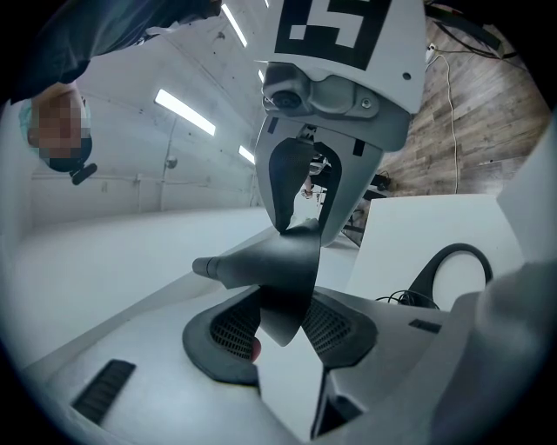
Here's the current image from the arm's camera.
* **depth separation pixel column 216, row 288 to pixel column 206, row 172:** 1.97 meters.
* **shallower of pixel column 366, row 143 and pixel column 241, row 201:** Pixel column 366, row 143.
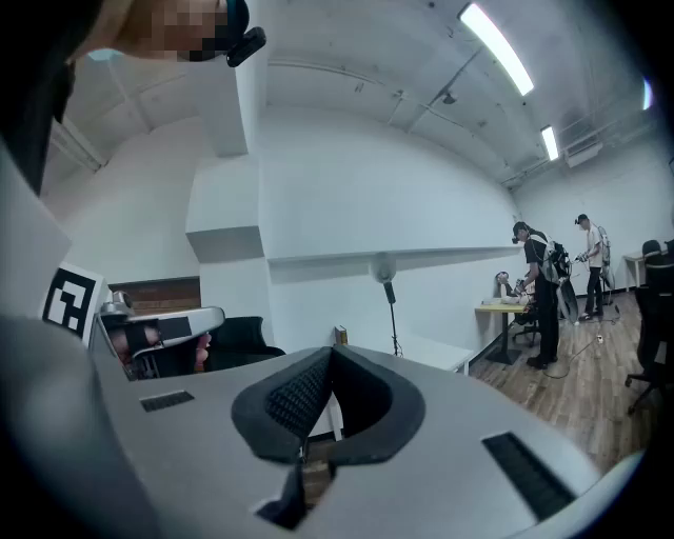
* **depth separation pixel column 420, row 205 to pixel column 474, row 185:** 0.52 meters.
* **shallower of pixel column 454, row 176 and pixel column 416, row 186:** Pixel column 416, row 186.
